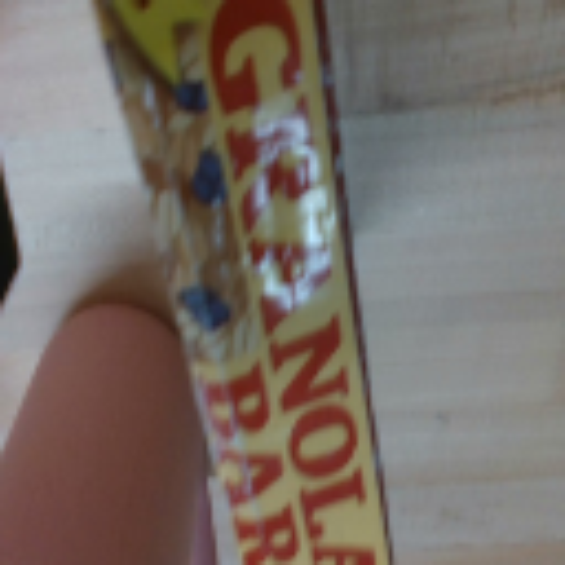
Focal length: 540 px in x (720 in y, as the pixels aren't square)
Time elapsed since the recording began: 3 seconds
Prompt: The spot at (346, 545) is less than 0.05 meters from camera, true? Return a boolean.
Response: False

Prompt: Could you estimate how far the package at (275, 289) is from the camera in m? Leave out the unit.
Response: 0.096

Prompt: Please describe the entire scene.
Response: A yellow package with large red letters and images of oats and dark blue pieces extends across the view at a slight tilt. A smooth, rounded, pinkish-brown object is at the lower left, and a small dark shape appears at the left edge. The background is a pale surface resembling wood, and the image is somewhat blurry.

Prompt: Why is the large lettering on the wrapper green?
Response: The large lettering is red, not green.

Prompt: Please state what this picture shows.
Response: The picture shows a close, blurry view of a yellow granola bar package with red lettering above a pale wood-like surface, with a rounded pinkish-brown object beside it.

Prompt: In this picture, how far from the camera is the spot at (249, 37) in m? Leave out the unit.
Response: 0.084

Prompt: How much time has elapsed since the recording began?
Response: The time elapsed since the recording began is 3 seconds.

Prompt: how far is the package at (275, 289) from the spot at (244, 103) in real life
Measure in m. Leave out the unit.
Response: 0.025

